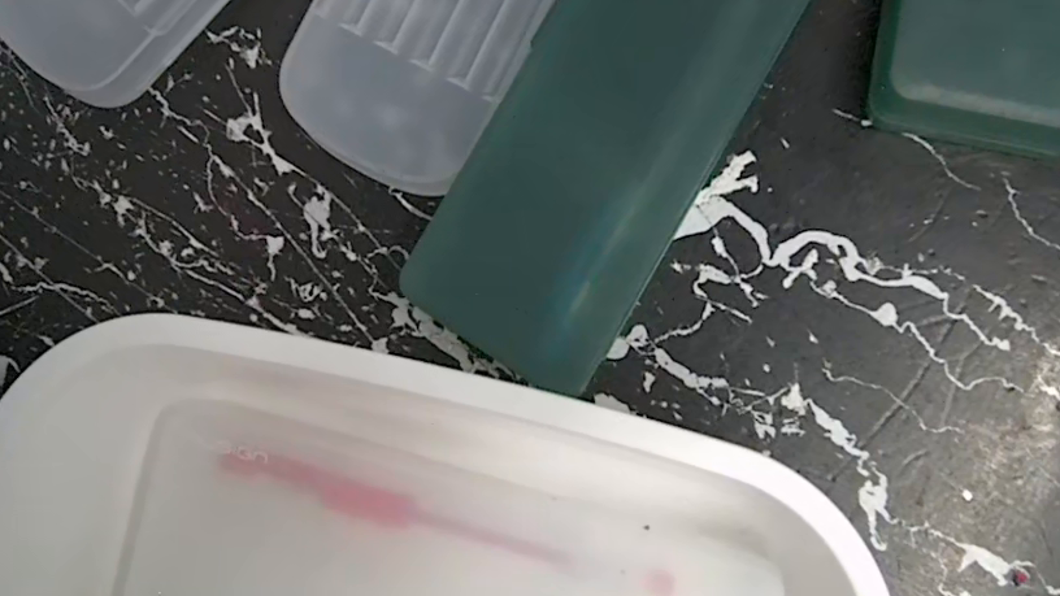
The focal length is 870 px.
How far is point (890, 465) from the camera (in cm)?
28.5
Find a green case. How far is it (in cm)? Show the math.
Pixel: (668, 26)
Edges: (540, 26), (733, 134)
Apparent span = sqrt((733 - 540)^2 + (134 - 26)^2) = 221 px
Actual span ≈ 7.1 cm
Distance from the camera = focal length * actual span / apparent span = 870 * 7.1 / 221 = 28.0 cm
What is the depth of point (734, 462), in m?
0.22
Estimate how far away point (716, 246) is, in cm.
29.8
